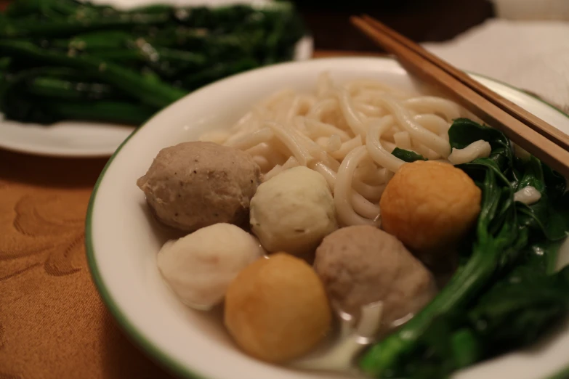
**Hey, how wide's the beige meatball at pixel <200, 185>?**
1.2 in

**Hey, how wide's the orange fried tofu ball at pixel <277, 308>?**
1.3 in

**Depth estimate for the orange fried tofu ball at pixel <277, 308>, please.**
6.8 in

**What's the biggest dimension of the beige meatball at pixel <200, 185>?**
1.6 in

